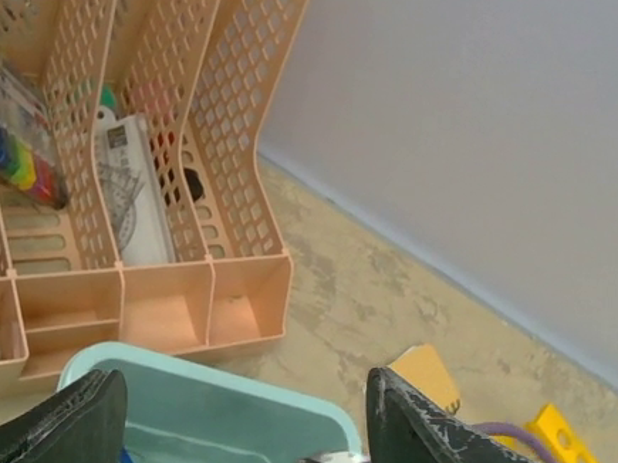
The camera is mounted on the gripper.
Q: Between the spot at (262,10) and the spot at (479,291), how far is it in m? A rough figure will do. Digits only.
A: 0.47
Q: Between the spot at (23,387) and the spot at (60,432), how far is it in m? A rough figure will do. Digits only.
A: 0.40
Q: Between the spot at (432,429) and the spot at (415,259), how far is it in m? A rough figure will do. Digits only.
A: 0.71
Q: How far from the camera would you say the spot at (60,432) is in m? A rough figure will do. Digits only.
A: 0.10
